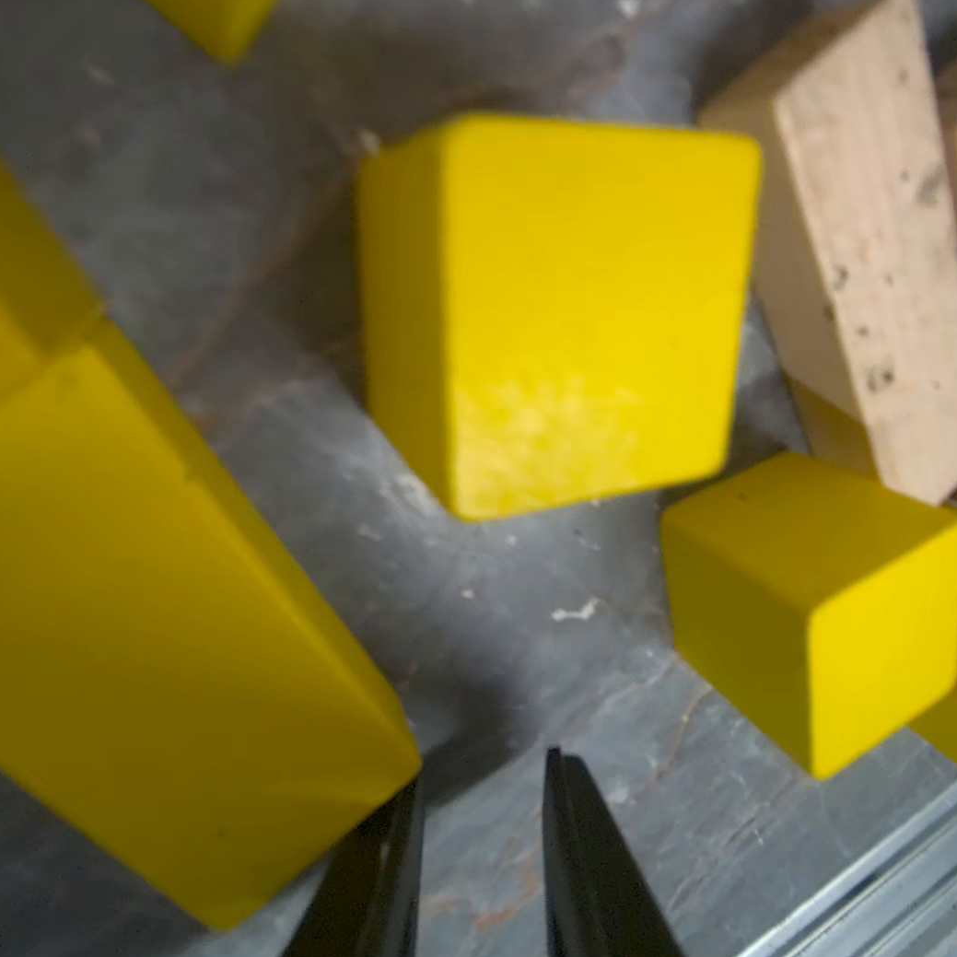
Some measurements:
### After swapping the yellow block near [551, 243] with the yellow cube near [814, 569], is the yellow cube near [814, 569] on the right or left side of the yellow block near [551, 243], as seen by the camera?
left

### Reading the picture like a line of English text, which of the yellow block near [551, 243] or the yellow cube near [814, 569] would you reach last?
the yellow cube

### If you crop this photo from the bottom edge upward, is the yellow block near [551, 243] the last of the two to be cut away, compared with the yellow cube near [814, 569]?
yes

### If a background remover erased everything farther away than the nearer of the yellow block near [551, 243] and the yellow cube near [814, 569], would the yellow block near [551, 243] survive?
yes

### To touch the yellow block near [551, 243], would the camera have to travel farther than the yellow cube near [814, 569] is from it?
no

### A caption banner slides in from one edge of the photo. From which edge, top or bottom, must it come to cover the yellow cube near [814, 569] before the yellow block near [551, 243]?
bottom

